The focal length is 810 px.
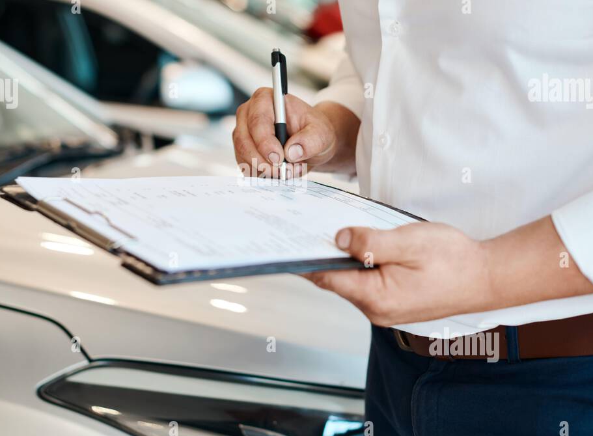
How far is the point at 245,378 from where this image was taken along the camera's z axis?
129 cm

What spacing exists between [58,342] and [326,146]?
0.53 metres

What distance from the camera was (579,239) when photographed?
78 centimetres

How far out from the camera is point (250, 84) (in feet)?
11.0

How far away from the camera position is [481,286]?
79 cm

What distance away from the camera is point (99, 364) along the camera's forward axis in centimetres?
126

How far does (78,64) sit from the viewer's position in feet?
12.7

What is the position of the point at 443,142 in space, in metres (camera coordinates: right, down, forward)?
(0.17, -0.09, 0.92)

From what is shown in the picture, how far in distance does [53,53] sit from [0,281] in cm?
284

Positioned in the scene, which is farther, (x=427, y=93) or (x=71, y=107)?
(x=71, y=107)

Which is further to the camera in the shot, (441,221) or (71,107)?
(71,107)

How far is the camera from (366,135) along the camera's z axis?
1.06 meters

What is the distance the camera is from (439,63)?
91 centimetres

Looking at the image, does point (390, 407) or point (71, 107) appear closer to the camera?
point (390, 407)

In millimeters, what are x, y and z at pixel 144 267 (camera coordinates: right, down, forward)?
(-126, 41, 669)

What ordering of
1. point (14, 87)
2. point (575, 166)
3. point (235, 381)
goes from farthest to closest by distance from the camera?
point (14, 87), point (235, 381), point (575, 166)

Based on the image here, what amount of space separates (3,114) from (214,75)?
1.23 m

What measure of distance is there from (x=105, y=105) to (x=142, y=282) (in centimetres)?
258

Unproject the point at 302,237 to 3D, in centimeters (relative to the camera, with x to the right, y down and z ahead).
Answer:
(1, 2, 77)

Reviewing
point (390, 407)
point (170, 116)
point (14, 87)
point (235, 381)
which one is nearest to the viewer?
point (390, 407)

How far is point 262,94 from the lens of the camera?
1103 mm

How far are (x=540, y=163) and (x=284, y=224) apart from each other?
0.97 feet

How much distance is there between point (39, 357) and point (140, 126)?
2.35 meters
